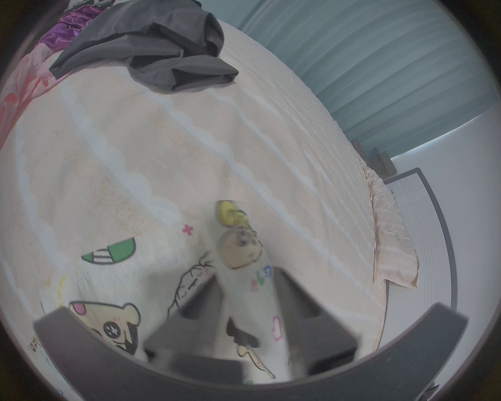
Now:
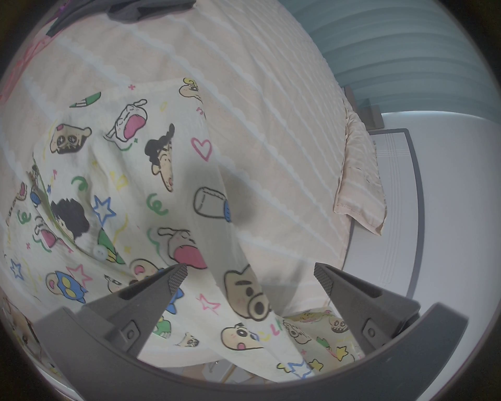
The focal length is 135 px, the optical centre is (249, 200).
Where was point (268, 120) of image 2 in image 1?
[327, 227]
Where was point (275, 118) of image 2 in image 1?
[331, 222]
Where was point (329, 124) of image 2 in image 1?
[359, 195]
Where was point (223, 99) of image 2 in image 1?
[293, 222]
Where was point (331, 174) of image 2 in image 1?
[369, 249]
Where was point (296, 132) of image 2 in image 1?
[345, 226]
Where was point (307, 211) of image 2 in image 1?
[357, 301]
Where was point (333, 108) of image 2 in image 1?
[356, 174]
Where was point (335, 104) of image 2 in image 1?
[356, 168]
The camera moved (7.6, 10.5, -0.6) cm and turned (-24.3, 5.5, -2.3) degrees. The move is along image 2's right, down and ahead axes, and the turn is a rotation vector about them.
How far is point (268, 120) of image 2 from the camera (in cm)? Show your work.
In image 1: (327, 227)
Lens distortion: too large to triangulate
Depth by eye ≈ 22.3 cm
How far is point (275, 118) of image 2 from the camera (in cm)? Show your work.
In image 1: (331, 222)
Lens distortion: too large to triangulate
Depth by eye ≈ 23.4 cm
